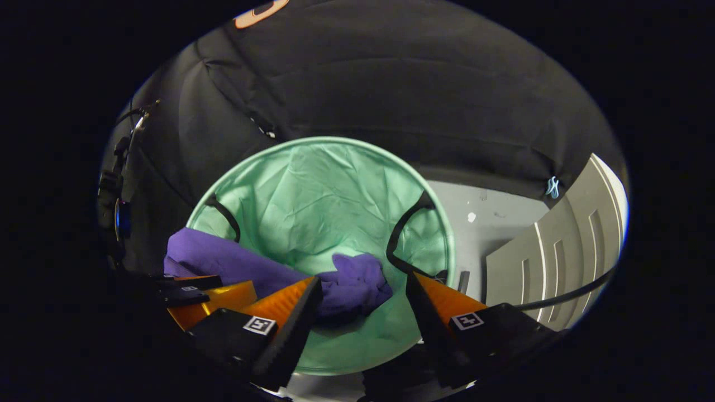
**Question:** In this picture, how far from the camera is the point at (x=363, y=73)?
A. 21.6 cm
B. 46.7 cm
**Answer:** B.

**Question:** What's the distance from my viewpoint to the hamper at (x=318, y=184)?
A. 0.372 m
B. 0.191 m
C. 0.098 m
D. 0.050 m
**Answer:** A.

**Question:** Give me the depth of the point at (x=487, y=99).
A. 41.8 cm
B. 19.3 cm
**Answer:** A.

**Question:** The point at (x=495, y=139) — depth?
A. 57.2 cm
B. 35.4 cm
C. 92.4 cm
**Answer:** A.

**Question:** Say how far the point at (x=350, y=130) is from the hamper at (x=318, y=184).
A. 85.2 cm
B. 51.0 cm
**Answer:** B.

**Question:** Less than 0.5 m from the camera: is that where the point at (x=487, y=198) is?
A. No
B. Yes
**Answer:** A.

